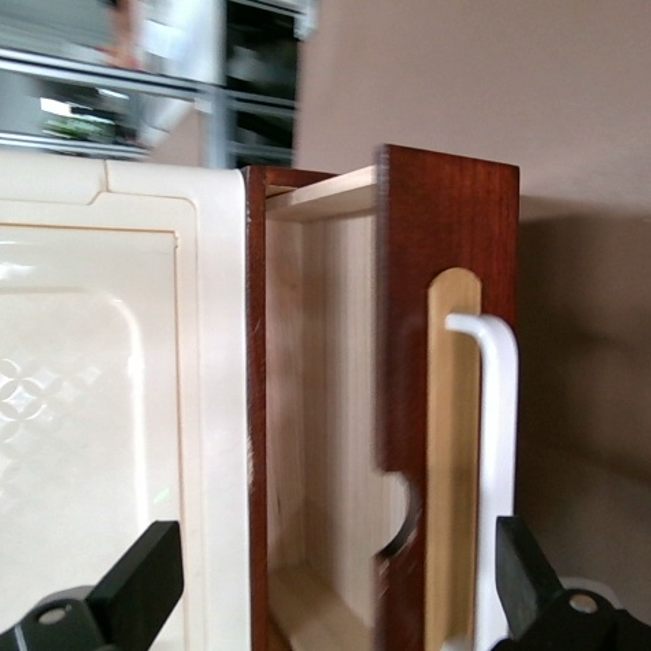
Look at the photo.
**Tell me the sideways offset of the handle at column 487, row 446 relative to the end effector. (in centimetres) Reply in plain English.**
For the handle at column 487, row 446: 5.9 centimeters to the right.

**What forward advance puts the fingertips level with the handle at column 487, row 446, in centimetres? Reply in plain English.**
Still 5.5 centimeters.

